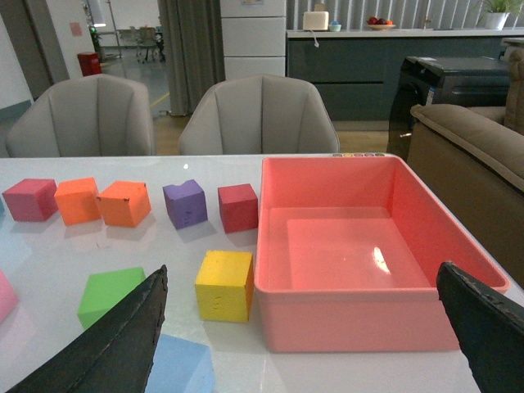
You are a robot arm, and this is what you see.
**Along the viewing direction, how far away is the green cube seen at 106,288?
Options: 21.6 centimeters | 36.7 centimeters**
36.7 centimeters

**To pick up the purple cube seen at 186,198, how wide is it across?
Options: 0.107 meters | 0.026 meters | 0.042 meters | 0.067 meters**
0.067 meters

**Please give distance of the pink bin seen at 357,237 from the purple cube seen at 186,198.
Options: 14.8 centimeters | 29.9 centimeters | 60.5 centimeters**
29.9 centimeters

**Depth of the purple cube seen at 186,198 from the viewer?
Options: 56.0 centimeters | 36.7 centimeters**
56.0 centimeters

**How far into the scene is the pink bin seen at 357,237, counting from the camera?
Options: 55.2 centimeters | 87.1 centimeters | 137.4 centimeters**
55.2 centimeters

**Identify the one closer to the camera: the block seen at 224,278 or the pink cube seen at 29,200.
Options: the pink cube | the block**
the block

